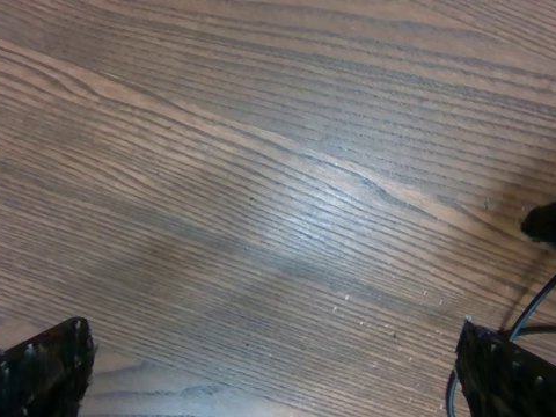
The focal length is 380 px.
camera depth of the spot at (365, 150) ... 250 millimeters.
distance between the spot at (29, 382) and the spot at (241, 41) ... 227 millimeters.
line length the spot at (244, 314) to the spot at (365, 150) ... 133 millimeters.
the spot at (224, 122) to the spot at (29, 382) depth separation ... 172 millimeters.
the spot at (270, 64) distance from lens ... 248 millimeters.
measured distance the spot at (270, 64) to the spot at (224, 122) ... 49 millimeters.
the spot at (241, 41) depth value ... 247 millimeters.
